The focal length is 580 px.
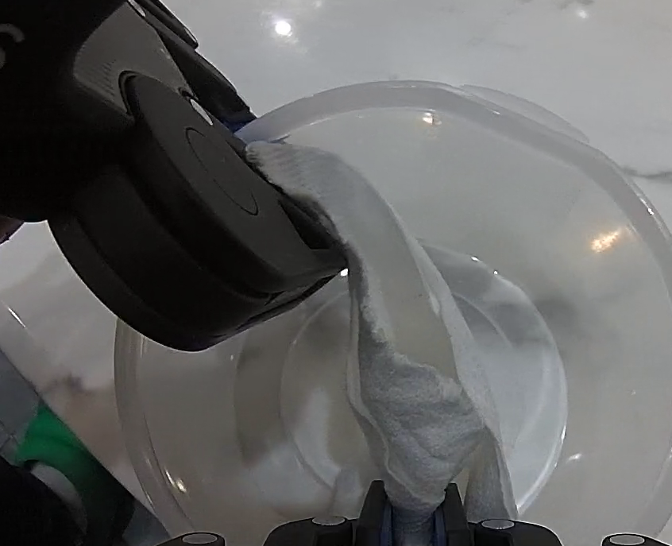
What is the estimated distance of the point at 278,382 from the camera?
0.715 feet

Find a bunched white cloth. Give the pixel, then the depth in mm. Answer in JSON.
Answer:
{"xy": [420, 409], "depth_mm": 111}

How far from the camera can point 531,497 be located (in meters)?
0.198

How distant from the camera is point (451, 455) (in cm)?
11.1

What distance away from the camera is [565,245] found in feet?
0.771

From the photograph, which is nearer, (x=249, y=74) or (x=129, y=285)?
(x=129, y=285)

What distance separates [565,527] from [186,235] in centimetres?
18.5

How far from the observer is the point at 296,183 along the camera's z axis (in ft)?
0.429

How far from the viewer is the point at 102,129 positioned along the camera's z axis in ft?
0.220

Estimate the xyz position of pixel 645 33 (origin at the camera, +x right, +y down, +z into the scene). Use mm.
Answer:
(173, -147, 295)

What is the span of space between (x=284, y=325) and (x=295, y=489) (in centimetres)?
6.2

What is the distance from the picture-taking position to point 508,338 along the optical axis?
0.731 feet

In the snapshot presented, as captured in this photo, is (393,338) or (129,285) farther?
(393,338)

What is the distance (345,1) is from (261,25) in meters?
0.047

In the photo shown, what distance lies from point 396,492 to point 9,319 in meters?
0.201

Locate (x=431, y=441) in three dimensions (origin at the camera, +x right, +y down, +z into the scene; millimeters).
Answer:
(18, 32, 111)

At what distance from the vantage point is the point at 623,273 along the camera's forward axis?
232 mm

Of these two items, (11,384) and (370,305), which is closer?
(370,305)
